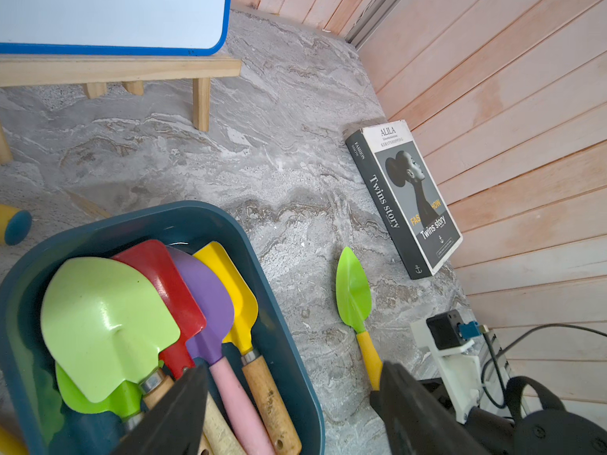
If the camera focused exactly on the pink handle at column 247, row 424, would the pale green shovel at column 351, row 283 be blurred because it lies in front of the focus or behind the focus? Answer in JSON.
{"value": "behind the focus"}
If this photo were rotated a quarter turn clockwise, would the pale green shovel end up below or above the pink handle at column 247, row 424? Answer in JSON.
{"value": "below"}
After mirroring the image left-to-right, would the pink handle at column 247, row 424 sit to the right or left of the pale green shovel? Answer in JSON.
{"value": "right"}
